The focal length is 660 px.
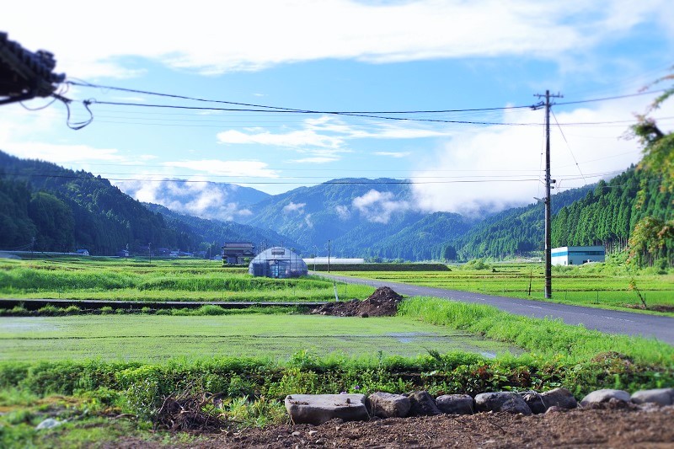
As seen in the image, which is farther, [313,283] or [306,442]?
[313,283]

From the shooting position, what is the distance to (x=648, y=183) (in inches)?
349

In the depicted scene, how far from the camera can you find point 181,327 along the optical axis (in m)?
22.0

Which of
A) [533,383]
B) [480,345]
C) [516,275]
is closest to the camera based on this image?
[533,383]

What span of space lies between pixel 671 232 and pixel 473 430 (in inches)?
131

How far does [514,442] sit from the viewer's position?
6.98m

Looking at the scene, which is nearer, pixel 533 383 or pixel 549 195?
pixel 533 383

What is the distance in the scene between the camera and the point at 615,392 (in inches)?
316

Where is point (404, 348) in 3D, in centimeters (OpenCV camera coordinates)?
(168, 306, 1620)

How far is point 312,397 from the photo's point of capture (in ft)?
30.8

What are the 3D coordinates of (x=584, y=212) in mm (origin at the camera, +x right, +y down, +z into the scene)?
(12082, -576, 32031)

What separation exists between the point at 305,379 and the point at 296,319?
16255 millimetres

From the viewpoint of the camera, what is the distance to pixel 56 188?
9727 millimetres

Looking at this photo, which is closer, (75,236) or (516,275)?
(75,236)

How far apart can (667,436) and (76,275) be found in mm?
35658

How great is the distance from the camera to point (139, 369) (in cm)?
1024

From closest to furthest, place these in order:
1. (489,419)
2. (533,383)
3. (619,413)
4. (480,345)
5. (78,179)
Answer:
(619,413)
(489,419)
(533,383)
(78,179)
(480,345)

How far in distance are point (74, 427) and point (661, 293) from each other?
42.9 feet

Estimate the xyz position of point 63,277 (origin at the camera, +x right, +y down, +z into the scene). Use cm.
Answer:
(-1475, 286, 3538)

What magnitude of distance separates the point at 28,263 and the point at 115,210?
717 cm

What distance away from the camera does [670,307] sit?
43.5ft

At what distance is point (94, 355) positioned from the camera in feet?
45.7

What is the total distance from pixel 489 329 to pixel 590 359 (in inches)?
350
